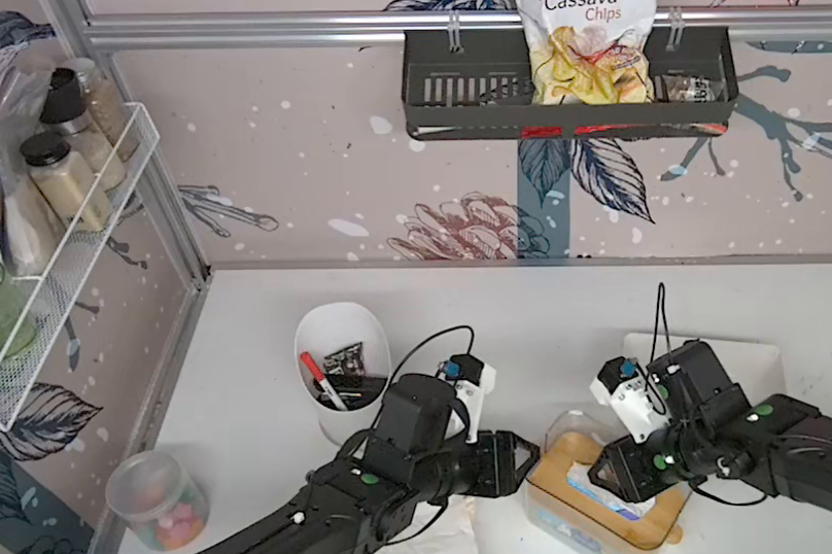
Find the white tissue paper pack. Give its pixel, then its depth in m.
(445, 542), 0.854 m
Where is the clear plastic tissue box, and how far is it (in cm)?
(565, 529), 90.1 cm
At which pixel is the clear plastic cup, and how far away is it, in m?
(164, 503), 0.869 m
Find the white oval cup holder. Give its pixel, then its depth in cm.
(344, 353), 98.7 cm
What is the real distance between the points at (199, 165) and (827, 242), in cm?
101.2
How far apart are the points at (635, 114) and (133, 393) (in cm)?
84.1
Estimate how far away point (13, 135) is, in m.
0.762
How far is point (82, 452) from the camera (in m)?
0.971
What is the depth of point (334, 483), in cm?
63.6
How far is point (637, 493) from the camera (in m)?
0.763
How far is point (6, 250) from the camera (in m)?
0.711
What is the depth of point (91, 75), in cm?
85.0
